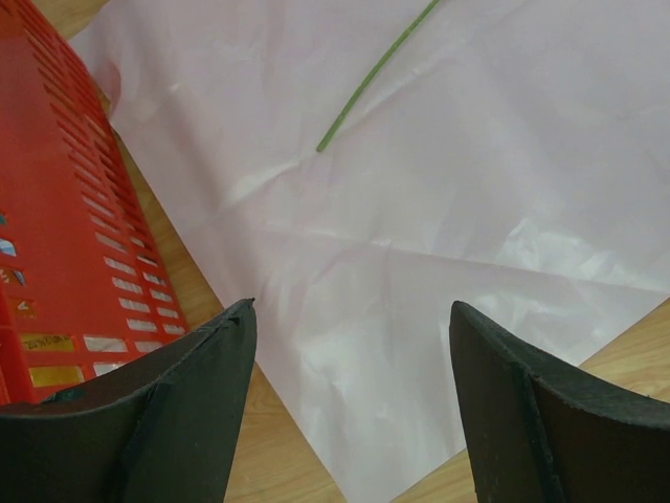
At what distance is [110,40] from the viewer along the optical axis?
1.491ft

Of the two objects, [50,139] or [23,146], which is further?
[50,139]

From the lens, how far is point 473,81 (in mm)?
388

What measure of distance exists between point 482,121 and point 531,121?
0.040 m

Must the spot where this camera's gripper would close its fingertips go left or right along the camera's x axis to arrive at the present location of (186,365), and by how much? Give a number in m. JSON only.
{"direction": "left", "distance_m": 0.035}

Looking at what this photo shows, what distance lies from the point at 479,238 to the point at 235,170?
217mm

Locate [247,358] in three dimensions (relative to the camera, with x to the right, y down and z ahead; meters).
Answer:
(-0.026, 0.032, 0.137)

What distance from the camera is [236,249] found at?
0.389 m

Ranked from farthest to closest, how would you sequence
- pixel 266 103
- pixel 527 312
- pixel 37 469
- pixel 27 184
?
pixel 266 103
pixel 527 312
pixel 27 184
pixel 37 469

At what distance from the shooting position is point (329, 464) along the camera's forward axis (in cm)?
33.7

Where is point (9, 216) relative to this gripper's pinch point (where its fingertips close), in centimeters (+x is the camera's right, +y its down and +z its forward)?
(-15.3, -3.5, 6.1)

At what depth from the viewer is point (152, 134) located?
413 millimetres

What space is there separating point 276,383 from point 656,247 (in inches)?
12.22

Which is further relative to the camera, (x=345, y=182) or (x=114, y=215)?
(x=345, y=182)

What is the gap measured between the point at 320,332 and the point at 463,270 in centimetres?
12.3

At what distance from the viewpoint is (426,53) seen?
0.402 meters

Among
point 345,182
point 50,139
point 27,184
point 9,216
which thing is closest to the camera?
point 9,216

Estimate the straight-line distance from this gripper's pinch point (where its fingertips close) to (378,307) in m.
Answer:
0.212

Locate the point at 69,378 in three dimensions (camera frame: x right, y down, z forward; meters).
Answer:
(-0.114, 0.055, 0.197)

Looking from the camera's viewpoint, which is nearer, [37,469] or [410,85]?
[37,469]

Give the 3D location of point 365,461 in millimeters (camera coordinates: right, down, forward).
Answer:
(23, 156, 332)

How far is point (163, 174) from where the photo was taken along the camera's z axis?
0.406 m

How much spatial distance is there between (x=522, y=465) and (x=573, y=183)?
326 mm

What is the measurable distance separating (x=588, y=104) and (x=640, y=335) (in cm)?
19.1

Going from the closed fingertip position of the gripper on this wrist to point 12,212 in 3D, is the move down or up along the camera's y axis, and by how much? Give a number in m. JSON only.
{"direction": "up", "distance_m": 0.037}

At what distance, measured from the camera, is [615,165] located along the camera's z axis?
350 mm

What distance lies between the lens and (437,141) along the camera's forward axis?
1.250 feet
